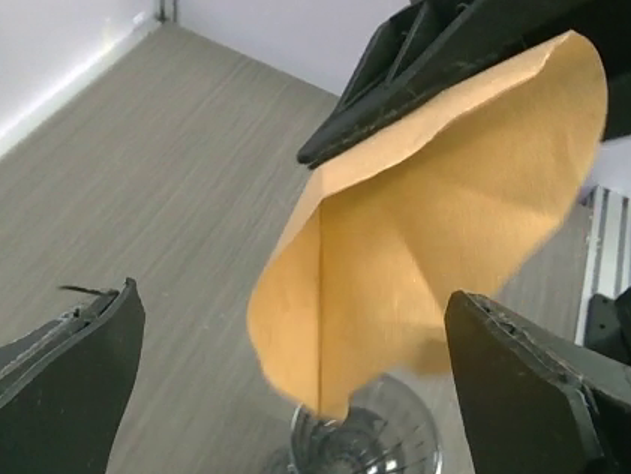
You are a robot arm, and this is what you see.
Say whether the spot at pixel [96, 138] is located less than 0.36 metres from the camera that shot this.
No.
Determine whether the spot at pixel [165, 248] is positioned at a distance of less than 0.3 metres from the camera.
No.
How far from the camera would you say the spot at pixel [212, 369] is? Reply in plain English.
It's roughly 0.583 metres from the lens.
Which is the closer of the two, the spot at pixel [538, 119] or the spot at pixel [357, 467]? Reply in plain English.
Looks like the spot at pixel [538, 119].
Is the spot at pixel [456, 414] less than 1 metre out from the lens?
Yes.
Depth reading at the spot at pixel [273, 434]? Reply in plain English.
About 0.556 metres.
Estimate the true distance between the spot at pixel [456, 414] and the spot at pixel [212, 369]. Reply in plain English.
I'd say 0.254 metres.
